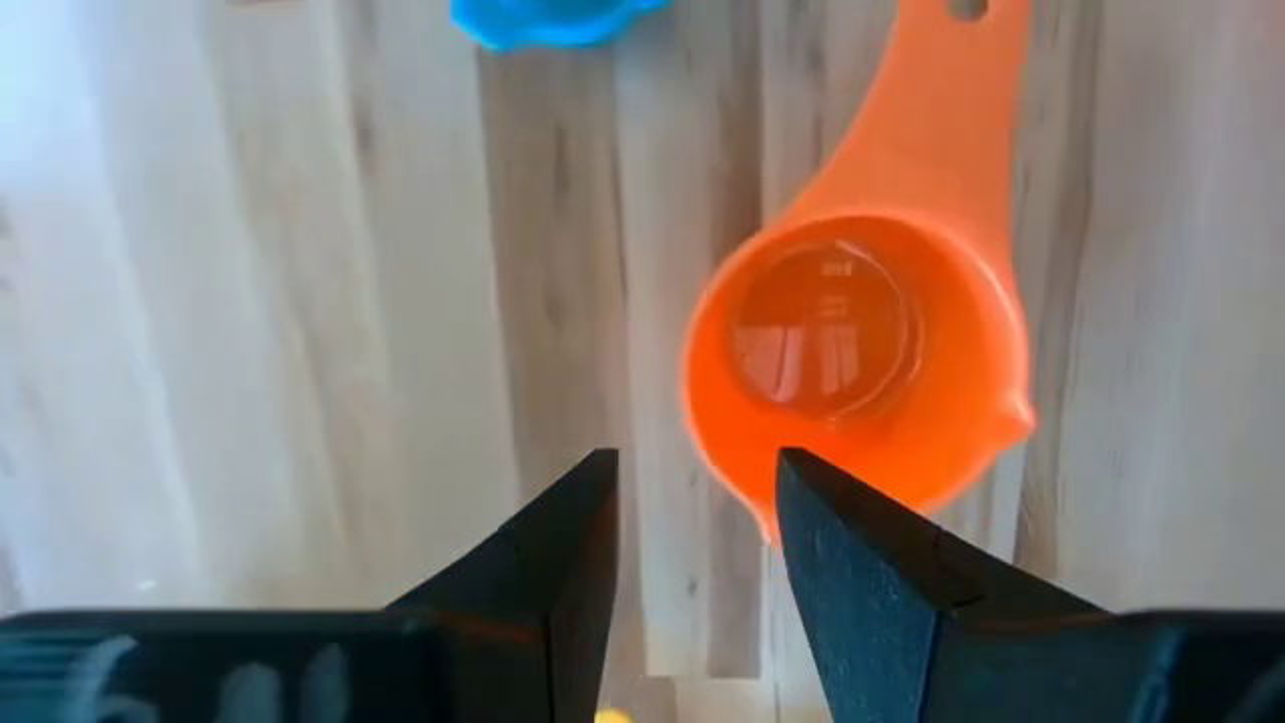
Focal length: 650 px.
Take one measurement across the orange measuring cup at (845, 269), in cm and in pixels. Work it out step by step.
True span ≈ 6.8 cm
Edge pixels: (718, 271), (1011, 268)
Apparent span = √((1011 − 718)² + (271 − 268)²) = 293 px
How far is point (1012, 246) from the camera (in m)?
0.202
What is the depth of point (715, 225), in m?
0.209
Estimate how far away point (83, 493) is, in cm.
26.0
